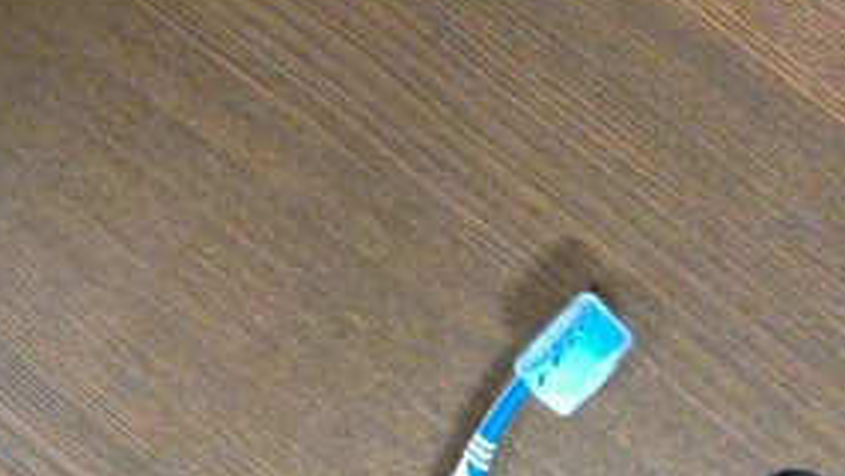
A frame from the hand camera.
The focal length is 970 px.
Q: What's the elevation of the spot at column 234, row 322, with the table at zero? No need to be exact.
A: ~0mm
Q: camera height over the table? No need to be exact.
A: ~336mm
